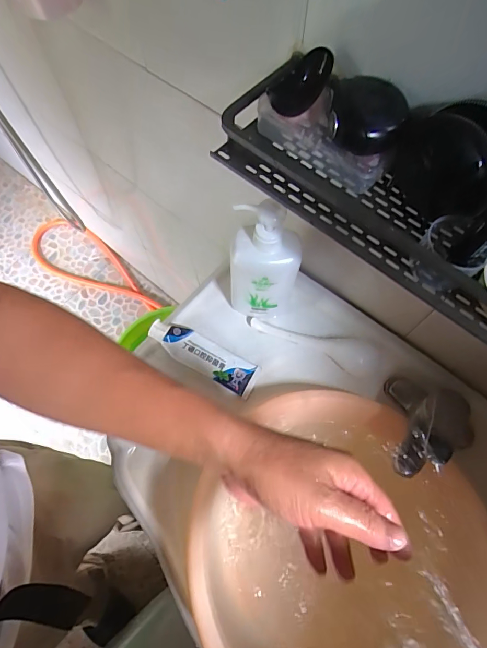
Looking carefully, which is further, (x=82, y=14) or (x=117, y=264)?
(x=117, y=264)

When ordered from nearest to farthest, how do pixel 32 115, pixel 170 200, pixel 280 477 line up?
pixel 280 477 < pixel 170 200 < pixel 32 115

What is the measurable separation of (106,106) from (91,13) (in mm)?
196

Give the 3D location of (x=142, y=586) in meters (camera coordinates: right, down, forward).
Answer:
(-0.282, 0.736, 1.052)

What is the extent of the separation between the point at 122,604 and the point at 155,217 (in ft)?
3.42

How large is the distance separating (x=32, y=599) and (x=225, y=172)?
0.64m

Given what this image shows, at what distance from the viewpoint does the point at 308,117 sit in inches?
13.07

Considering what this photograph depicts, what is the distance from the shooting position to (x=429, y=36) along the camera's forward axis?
0.56 metres

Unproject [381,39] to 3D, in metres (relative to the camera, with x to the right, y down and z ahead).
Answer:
(0.194, -0.400, 0.528)

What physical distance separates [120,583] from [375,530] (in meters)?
1.10

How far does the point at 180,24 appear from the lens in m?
0.43

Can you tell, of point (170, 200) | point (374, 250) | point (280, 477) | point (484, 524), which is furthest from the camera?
point (170, 200)

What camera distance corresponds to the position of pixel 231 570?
0.49 meters

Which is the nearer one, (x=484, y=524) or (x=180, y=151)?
(x=484, y=524)

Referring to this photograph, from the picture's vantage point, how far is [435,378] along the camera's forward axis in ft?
1.74

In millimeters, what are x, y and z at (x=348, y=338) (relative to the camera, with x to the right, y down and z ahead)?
(162, 23, 579)

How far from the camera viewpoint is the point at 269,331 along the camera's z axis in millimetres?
597

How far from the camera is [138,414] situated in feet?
0.90

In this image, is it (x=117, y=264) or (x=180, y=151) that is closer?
(x=180, y=151)

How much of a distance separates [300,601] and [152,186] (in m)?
0.81

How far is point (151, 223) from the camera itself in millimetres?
1009

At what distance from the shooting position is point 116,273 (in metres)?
1.50

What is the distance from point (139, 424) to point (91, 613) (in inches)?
41.90
